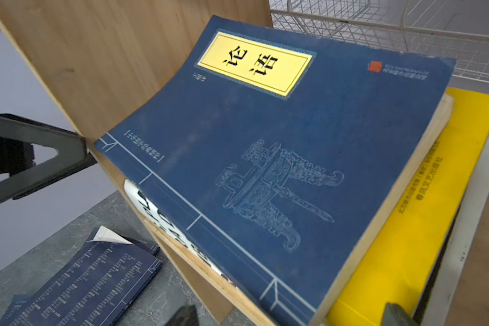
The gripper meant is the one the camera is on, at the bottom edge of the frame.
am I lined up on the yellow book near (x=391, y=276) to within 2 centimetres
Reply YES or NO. NO.
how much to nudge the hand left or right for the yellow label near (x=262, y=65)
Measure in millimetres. Left by 14 millimetres.
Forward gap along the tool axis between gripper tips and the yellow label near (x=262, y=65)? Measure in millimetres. 130 millimetres.
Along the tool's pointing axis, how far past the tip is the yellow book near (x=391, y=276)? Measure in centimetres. 1.8 centimetres.
